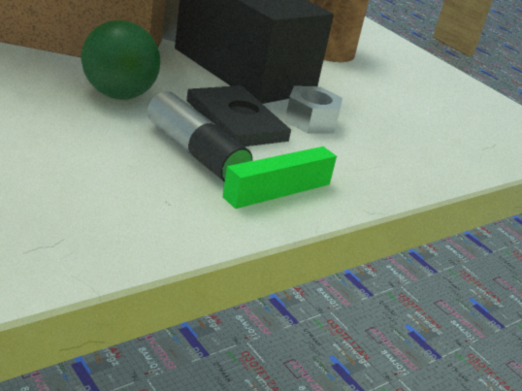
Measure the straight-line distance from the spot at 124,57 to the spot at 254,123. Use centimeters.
8 centimeters.

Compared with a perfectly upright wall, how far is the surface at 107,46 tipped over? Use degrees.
38 deg.

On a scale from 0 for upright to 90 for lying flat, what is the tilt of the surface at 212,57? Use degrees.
0 deg.

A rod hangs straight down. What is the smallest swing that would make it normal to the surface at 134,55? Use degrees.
61 deg.

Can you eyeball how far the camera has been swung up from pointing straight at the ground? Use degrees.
59 deg.

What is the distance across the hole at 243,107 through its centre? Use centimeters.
2 centimeters.

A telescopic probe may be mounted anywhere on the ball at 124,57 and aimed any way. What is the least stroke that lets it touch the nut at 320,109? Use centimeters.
8 centimeters.

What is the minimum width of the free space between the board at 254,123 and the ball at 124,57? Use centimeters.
2 centimeters.

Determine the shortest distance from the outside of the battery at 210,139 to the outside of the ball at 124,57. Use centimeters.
2 centimeters.

